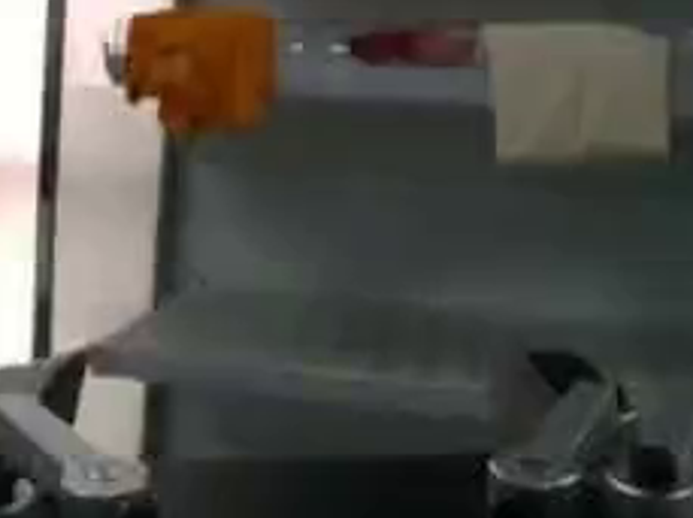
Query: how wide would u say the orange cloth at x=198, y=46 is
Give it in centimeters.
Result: 18.4 cm
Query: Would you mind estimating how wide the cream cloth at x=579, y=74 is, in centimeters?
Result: 19.1 cm
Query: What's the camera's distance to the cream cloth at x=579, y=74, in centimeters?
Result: 112.3 cm
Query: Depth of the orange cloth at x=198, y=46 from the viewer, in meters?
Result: 1.194 m
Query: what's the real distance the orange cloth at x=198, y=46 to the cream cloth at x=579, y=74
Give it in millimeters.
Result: 439 mm
